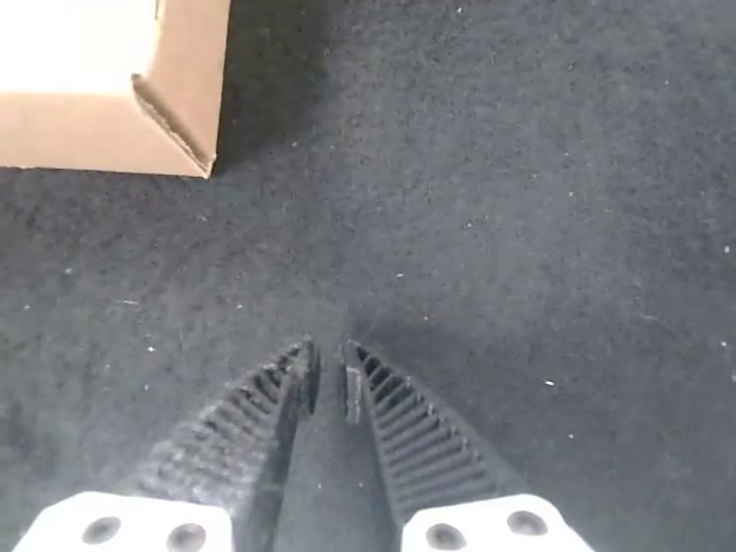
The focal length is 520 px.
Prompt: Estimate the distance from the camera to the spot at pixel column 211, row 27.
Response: 13.6 centimeters

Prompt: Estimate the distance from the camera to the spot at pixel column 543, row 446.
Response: 14.5 centimeters

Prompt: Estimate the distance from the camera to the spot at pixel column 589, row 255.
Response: 14.8 centimeters

